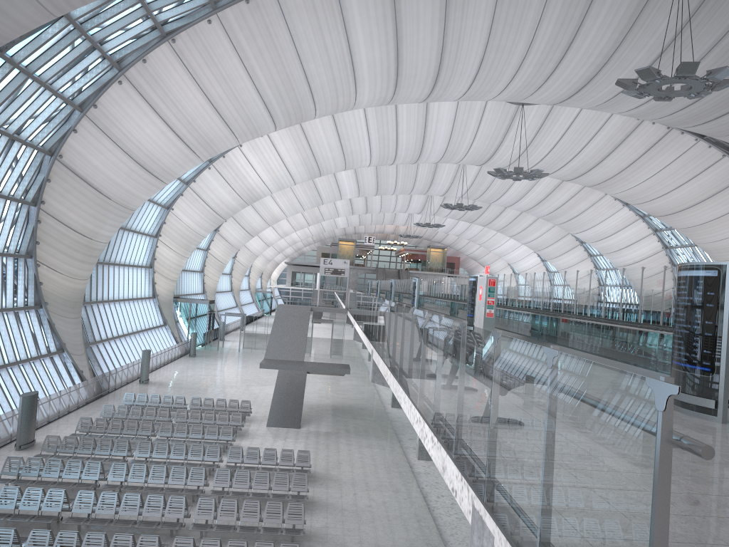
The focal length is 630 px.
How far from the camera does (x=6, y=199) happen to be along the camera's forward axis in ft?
79.7

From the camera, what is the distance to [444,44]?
90.3 ft

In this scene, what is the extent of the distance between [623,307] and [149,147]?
69.6 ft

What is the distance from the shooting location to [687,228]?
51674 millimetres

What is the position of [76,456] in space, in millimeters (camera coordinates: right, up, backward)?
(-8892, -5639, -19494)

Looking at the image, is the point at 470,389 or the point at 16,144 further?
the point at 16,144

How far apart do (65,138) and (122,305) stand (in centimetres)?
1656

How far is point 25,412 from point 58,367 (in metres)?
8.33

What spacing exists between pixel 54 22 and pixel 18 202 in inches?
332

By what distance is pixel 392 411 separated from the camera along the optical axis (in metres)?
32.6

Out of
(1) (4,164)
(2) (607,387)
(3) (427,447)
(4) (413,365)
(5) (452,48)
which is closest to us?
(2) (607,387)

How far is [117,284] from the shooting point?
3904cm

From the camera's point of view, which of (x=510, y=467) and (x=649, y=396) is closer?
(x=649, y=396)

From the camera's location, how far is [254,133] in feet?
104

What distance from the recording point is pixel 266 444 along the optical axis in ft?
78.6

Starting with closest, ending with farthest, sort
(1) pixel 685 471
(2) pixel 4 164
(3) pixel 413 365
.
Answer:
(1) pixel 685 471, (3) pixel 413 365, (2) pixel 4 164

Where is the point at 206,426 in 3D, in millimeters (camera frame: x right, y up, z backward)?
(-6088, -5897, -24265)

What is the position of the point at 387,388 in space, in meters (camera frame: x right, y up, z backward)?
(1.46, -7.26, -39.88)

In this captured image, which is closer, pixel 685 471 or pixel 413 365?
pixel 685 471

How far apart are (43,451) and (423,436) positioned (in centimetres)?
1881

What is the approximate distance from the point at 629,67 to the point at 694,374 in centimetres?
2547

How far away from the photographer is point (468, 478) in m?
4.32

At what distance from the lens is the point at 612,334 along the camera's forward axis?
1270 cm
